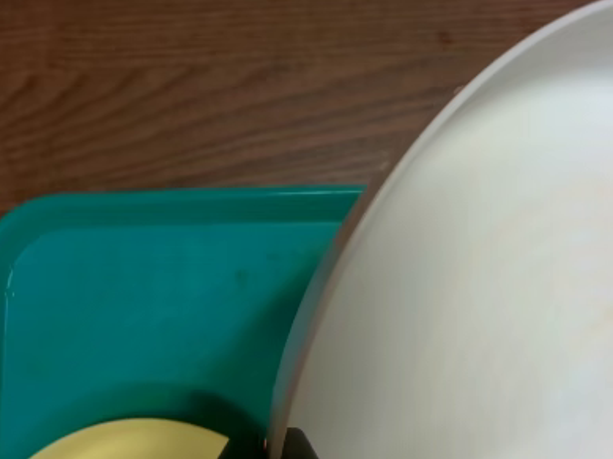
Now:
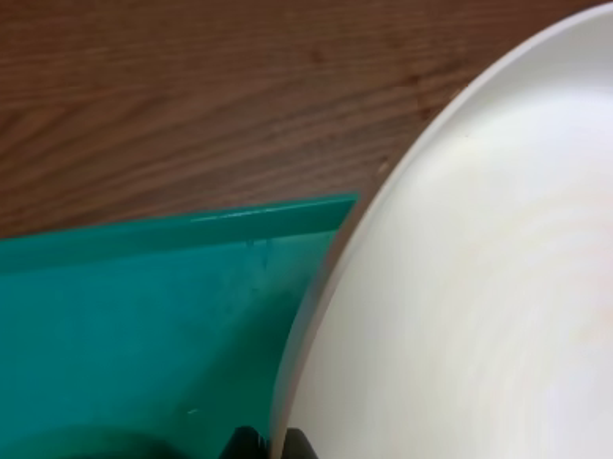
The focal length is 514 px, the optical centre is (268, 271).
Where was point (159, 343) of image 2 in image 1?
[252, 312]
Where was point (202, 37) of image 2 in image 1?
[326, 7]
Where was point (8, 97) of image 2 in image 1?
[130, 54]
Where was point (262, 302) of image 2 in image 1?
hidden
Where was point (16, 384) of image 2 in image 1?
[111, 334]
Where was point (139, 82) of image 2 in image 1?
[258, 49]
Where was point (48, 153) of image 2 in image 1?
[162, 113]
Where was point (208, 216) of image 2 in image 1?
[316, 191]
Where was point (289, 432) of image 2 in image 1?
on the gripper
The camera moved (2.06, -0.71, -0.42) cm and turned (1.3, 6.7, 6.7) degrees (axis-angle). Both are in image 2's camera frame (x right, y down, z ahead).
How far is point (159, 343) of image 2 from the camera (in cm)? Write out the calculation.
In image 1: (252, 312)
Lens distortion: small
With the camera's turn undone = (252, 312) rotated by (-1.3, -6.7, -6.7) degrees = (197, 329)
Shift in x = 197 - 159 = 38 px
Pixels from centre = 197 - 268 = -71 px
Depth = (focal length * move right - pixels from centre * move ahead) / shift = (514 * 2.06 - (-71) * (-0.42)) / 38 = (1058.84 - 29.82) / 38 = 1029.02 / 38 = 27.1 cm
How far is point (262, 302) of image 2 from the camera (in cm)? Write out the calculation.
In image 1: hidden, so can't triangulate
Estimated depth ~ 27.7 cm
